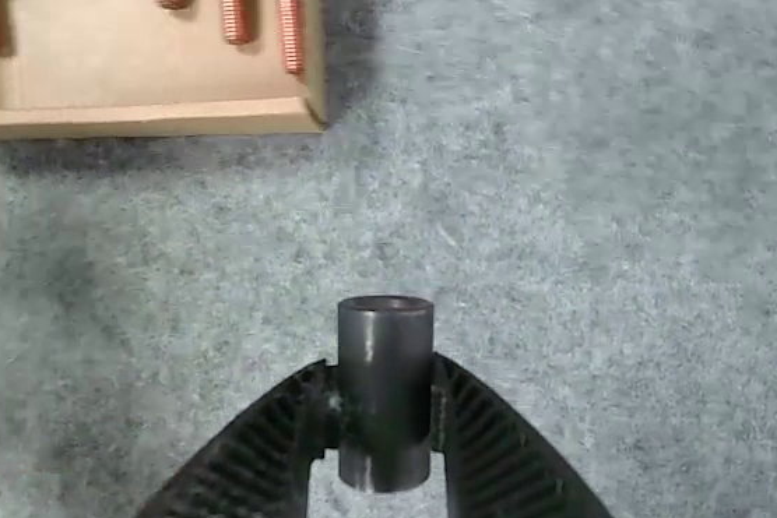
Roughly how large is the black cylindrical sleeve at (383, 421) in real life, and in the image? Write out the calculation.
Real size ≈ 3.9 cm
Opposite edges: (383, 295), (383, 492)
Size in pixels = 492 − 295 = 197 px
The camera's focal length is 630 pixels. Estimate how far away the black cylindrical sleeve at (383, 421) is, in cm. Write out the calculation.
Distance from the camera = focal length × real size ÷ size in pixels = 630 × 3.9 ÷ 197 = 12.5 cm
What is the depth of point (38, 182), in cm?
26.1
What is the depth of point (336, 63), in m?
0.250
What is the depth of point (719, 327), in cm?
25.7
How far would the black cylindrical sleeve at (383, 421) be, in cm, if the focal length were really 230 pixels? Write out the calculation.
Distance from the camera = focal length × real size ÷ size in pixels = 230 × 3.9 ÷ 197 = 4.6 cm
